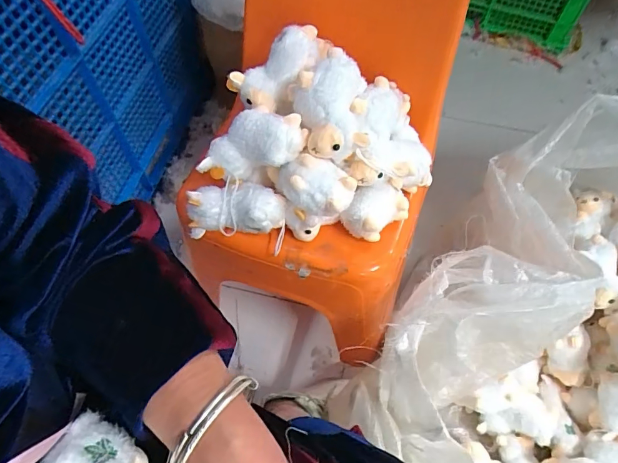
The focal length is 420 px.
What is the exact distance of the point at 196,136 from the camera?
1045 millimetres

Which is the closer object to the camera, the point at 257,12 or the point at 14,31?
the point at 14,31

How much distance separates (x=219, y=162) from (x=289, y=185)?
0.291 ft

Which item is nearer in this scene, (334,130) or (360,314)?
(334,130)

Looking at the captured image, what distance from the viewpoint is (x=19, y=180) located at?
24.9 cm

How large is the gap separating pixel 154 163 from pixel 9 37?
0.438m

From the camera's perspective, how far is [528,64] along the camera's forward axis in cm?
117.5

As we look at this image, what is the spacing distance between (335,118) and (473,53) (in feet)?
3.173

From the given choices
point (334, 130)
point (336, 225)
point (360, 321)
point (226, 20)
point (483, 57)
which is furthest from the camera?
point (483, 57)

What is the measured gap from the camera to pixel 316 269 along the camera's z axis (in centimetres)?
53.1

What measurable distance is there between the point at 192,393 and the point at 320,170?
0.297 meters

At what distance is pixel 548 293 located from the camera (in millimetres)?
520

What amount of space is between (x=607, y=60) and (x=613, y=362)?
97.0 centimetres

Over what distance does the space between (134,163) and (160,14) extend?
37.9 centimetres

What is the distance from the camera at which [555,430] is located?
2.178ft

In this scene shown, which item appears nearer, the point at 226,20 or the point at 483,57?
the point at 226,20

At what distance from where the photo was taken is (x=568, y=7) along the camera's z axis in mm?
1128

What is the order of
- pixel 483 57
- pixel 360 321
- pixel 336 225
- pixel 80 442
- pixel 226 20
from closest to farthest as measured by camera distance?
pixel 80 442 → pixel 336 225 → pixel 360 321 → pixel 226 20 → pixel 483 57

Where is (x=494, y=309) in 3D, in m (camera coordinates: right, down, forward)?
(0.239, 0.100, 0.536)

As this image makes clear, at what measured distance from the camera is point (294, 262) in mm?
535

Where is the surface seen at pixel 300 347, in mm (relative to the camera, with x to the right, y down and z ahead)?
(-17, 221, 795)

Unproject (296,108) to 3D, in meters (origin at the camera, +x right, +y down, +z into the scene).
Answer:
(-0.014, -0.141, 0.475)

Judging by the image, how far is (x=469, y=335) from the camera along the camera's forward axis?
54.8cm
